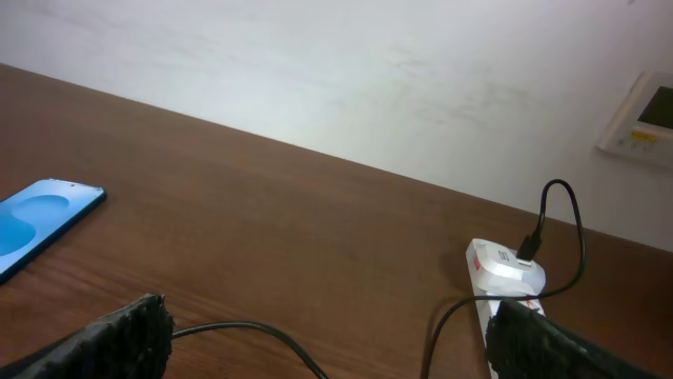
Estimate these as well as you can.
closer to camera (pixel <38, 314> vs the wall panel at <643, 114>): Pixel <38, 314>
camera-to-pixel <613, 171> distance: 0.555 metres
depth of pixel <637, 161>: 0.541 metres
nearer the camera, pixel <45, 79> or pixel <620, 156>: Pixel <620, 156>
Euclidean distance pixel <637, 161> to the wall panel at <643, 114>: 0.083 metres
